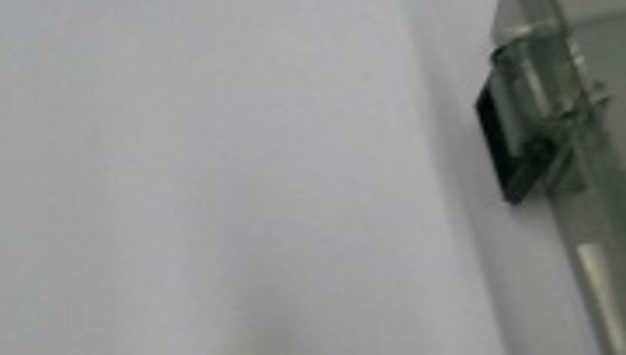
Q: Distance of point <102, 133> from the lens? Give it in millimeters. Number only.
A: 197
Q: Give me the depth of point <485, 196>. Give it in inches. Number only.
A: 7.2
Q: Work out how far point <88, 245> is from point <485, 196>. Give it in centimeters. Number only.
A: 9.7
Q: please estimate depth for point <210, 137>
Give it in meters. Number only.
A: 0.195
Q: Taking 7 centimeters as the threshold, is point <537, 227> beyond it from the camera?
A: yes
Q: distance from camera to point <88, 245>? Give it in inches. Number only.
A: 7.2
